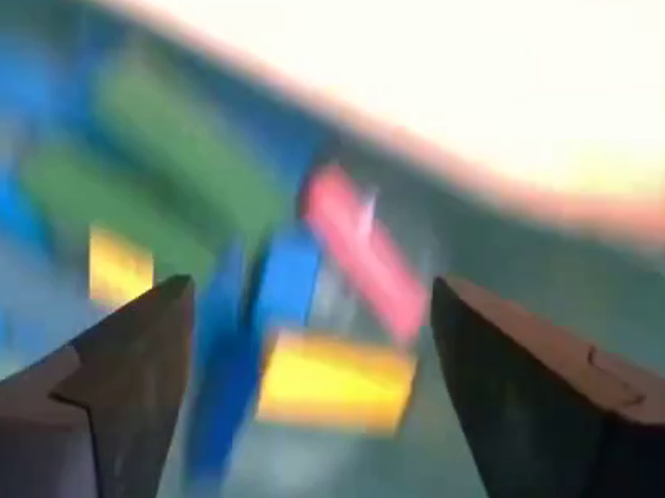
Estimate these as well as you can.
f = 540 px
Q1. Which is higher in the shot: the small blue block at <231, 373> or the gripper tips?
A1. The gripper tips.

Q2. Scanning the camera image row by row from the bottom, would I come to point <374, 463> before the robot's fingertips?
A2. Yes.

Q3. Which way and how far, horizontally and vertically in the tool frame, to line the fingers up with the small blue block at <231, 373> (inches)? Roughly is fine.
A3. 1 in left / 4 in down.

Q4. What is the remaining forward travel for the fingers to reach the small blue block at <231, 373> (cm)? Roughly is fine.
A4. Approx. 10 cm.

